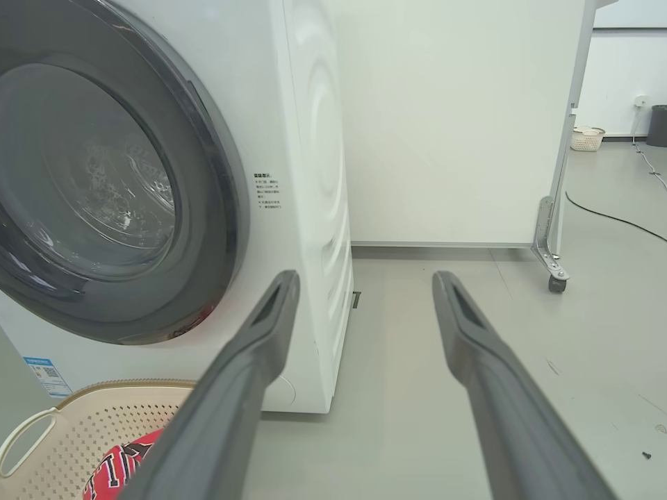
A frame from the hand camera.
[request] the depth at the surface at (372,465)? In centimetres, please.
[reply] 54.9 centimetres
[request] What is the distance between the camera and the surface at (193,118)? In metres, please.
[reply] 0.373 metres
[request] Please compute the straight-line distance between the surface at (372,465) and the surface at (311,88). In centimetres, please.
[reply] 61.9 centimetres
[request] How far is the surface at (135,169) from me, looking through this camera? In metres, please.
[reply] 0.463 metres
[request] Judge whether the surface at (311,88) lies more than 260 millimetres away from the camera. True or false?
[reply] True
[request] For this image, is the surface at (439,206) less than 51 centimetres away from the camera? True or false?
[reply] False
